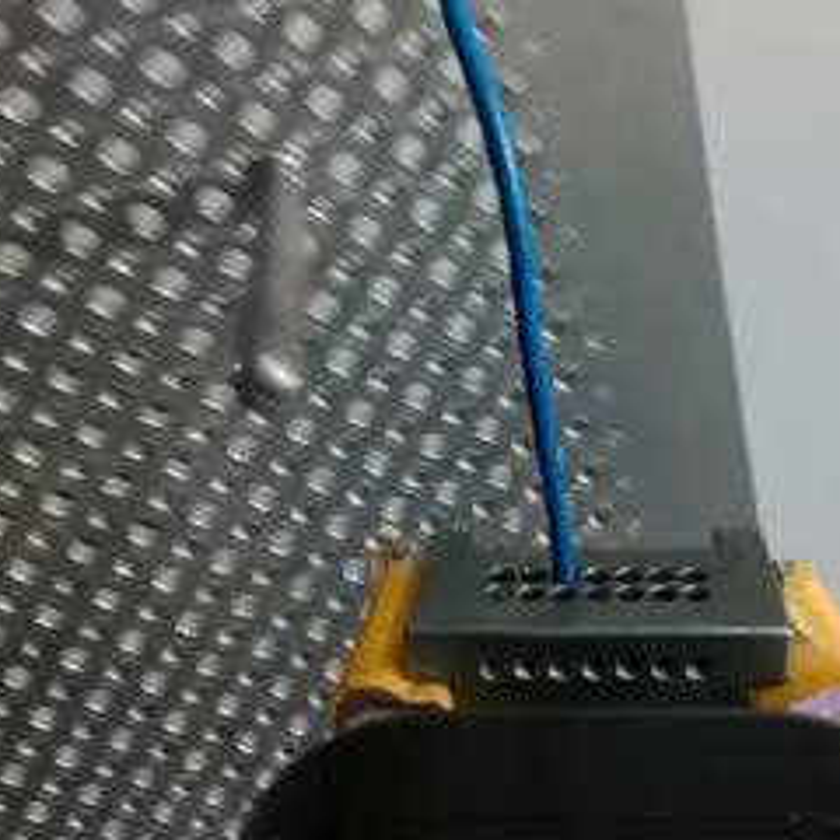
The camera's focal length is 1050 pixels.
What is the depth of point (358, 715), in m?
0.114
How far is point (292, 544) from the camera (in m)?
0.373
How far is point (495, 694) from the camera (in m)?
0.115
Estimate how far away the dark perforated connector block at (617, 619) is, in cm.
11.3
